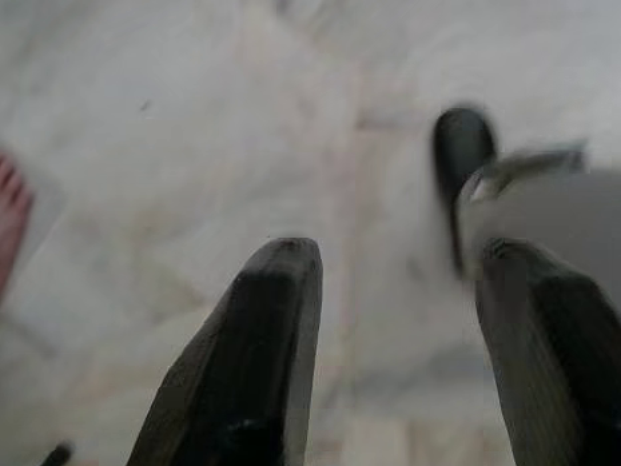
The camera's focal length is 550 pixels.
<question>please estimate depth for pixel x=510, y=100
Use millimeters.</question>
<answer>578mm.</answer>
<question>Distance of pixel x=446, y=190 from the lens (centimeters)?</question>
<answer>60.6cm.</answer>
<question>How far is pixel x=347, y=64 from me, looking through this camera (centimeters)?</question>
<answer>60.8cm.</answer>
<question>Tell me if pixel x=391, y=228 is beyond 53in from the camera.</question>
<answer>No.</answer>
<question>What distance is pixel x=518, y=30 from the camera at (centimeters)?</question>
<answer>56.5cm.</answer>
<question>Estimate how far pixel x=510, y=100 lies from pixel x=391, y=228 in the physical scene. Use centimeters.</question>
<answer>19.8cm.</answer>
